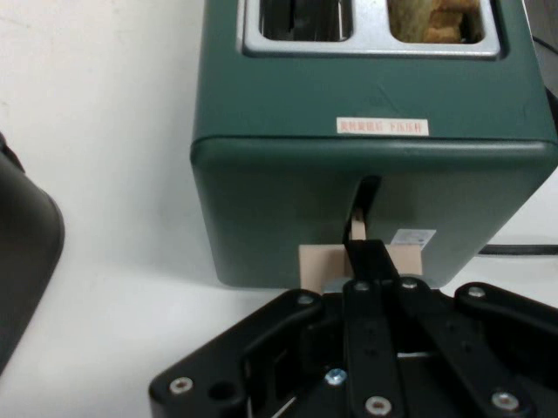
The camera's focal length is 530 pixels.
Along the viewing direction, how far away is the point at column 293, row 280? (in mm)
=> 290 millimeters
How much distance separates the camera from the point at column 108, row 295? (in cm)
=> 30.8 centimeters
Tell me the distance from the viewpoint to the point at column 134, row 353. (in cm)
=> 29.4 centimeters
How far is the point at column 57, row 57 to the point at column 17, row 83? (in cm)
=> 3.4 centimeters
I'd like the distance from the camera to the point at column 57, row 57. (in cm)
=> 38.9 centimeters
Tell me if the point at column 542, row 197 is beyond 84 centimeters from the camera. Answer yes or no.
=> no
